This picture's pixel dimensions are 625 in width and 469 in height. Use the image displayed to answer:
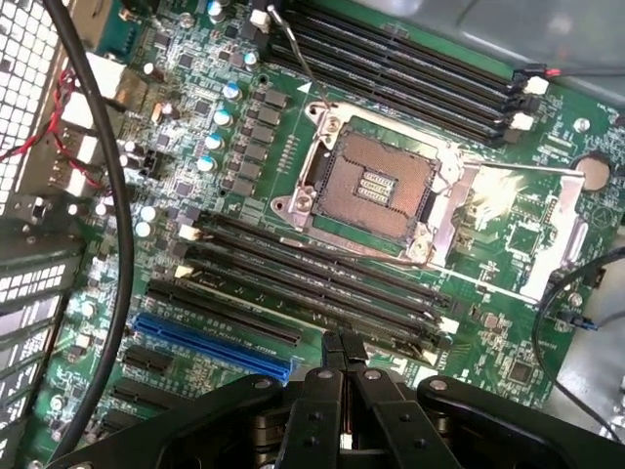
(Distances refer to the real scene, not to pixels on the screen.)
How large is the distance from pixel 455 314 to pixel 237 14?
20.8 cm

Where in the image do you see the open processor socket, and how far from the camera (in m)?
(377, 186), 0.216 m

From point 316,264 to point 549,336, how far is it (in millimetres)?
144

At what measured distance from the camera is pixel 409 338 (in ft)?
0.703

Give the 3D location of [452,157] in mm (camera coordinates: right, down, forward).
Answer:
(79, -46, 216)

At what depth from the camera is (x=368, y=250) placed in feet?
0.716

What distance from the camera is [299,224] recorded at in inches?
8.48

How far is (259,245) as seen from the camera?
216mm

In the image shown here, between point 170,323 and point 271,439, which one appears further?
point 170,323

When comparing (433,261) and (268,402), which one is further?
(433,261)

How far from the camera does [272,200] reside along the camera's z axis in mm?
214

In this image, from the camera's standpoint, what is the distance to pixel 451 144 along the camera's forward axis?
0.211 m

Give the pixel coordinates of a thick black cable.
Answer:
(122, 207)

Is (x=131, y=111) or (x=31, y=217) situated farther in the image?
(x=131, y=111)

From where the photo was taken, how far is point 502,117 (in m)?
0.205

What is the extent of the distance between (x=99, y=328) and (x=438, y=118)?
226 mm

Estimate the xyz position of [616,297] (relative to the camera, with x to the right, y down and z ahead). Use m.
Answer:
(0.181, 0.035, 0.225)

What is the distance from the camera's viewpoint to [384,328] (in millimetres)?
217

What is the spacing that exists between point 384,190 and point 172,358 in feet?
0.508
